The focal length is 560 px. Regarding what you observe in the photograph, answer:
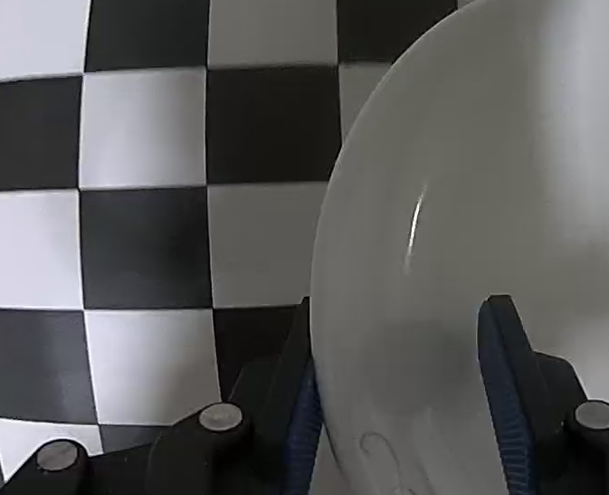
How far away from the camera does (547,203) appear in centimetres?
13.2

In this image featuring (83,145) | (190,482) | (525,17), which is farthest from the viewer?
(83,145)

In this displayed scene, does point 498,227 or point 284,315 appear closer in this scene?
point 498,227

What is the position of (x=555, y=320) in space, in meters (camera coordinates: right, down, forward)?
(0.066, 0.021, 0.136)

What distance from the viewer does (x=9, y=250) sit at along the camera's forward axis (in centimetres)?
16.7

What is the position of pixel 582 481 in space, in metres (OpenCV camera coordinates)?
(0.038, 0.036, 0.068)

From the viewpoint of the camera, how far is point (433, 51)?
0.371 ft

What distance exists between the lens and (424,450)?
118 mm

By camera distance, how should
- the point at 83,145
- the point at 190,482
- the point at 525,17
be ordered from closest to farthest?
the point at 190,482 → the point at 525,17 → the point at 83,145

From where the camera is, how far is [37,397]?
0.17m

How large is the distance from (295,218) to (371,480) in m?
0.09

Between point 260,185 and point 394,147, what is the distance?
0.07m

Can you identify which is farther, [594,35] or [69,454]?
[594,35]

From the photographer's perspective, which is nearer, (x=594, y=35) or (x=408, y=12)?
(x=594, y=35)

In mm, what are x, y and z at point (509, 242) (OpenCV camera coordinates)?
(50, 0, 130)

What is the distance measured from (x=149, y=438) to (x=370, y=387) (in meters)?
0.10

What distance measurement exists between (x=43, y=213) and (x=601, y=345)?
17.5cm

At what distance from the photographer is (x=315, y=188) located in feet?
0.57

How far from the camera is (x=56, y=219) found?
6.60 inches

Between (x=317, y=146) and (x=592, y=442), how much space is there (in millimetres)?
126

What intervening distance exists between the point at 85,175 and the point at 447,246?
0.378ft

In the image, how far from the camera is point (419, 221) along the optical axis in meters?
0.12

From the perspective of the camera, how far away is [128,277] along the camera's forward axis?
17.0cm
